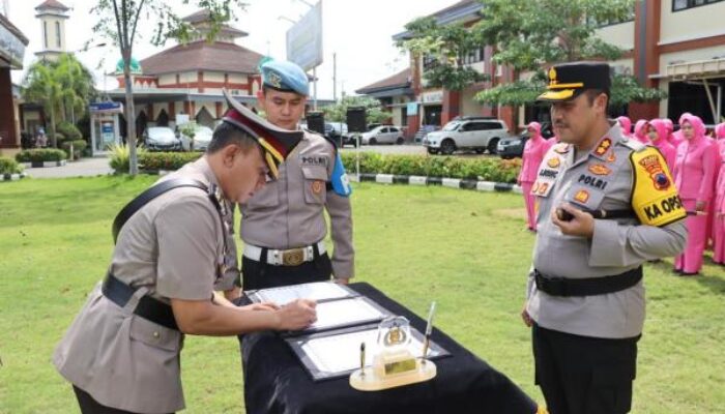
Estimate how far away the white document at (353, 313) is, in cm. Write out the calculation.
Edges: (308, 327), (389, 314)
True size parallel to the image plane ≈ 26.6 cm
Size in the image = √((389 − 308)² + (327 − 314)²) = 82 px
Focal length ≈ 620 px
Depth = focal length × true size / size in the image = 620 × 26.6 / 82 = 201.1 cm
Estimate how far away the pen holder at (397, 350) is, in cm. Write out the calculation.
Edges: (349, 374), (436, 374)
True size parallel to the image plane ≈ 22.0 cm
Size in the image = 436 − 349 = 87 px
Depth = focal length × true size / size in the image = 620 × 22.0 / 87 = 156.8 cm
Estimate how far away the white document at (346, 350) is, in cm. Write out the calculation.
Edges: (303, 365), (437, 344)
True size parallel to the image plane ≈ 37.2 cm
Size in the image = √((437 − 303)² + (365 − 344)²) = 136 px
Depth = focal length × true size / size in the image = 620 × 37.2 / 136 = 169.6 cm
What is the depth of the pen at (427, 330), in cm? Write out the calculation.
Edges: (433, 301), (423, 360)
True size parallel to the image plane ≈ 16.3 cm
Size in the image = √((433 − 423)² + (360 − 301)²) = 60 px
Depth = focal length × true size / size in the image = 620 × 16.3 / 60 = 168.4 cm
